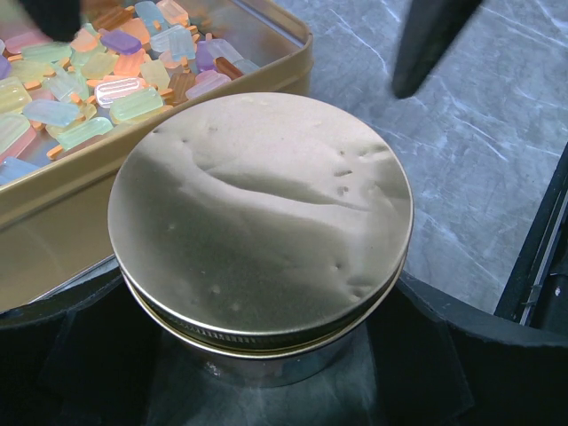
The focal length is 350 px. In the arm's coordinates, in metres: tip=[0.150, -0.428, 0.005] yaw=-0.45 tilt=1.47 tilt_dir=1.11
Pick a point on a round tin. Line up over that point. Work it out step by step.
Round tin: pixel (260, 217)
Going straight down, the gripper lands at: (269, 256)
Offset right in the picture ≈ -0.001 m
Offset up in the picture ≈ -0.021 m, after correcting for the viewing angle (in raw pixels, the point is above the landing spot)
Picture right, in the arm's axes = (cos(yaw), sin(yaw)) = (cos(-0.45), sin(-0.45)) = (0.900, -0.435)
Picture up, in the arm's axes = (-sin(yaw), cos(yaw)) = (0.435, 0.900)
Move = offset right × picture right + offset up × picture up = -0.001 × (0.900, -0.435) + (-0.021) × (0.435, 0.900) = (-0.010, -0.018) m
Goal = tip + move = (0.150, -0.428) + (-0.010, -0.018) = (0.140, -0.446) m
Distance to move = √((-0.010)² + (-0.018)²) = 0.021 m
Already lined up (within 0.02 m)? 0.021 ≥ 0.02, so no
